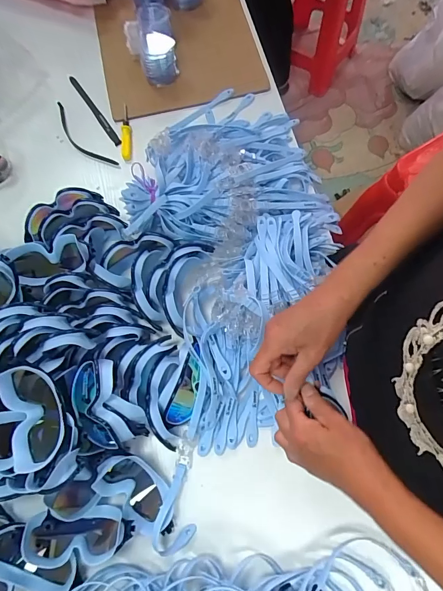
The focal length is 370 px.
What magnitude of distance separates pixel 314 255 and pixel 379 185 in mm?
270

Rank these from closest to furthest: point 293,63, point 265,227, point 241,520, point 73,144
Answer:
point 241,520
point 265,227
point 73,144
point 293,63

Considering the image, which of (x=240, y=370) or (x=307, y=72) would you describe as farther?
(x=307, y=72)

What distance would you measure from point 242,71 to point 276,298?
78.9 cm

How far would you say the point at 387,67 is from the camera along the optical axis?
188.8 centimetres

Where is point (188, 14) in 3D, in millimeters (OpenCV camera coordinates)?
(-75, -641, 835)

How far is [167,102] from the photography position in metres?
1.003

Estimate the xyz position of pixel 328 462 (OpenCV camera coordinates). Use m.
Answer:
(0.110, 0.170, 0.374)

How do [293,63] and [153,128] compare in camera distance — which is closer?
[153,128]

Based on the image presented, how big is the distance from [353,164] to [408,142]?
26.5 centimetres

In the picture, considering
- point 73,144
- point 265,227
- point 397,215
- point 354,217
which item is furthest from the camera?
point 354,217

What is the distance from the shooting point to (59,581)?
0.511m

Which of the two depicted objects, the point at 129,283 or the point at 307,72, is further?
the point at 307,72

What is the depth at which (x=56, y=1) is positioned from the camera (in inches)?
33.61

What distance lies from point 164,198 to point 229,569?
565 mm

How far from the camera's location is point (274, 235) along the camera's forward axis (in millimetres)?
642

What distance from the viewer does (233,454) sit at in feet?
1.849

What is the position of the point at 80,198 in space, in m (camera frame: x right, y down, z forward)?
(-0.247, -0.171, 0.642)

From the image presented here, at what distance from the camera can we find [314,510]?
1.775 ft

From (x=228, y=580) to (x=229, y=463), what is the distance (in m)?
0.145

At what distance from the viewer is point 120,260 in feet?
2.146

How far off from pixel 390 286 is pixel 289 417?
199mm

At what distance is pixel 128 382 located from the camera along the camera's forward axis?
0.558 metres
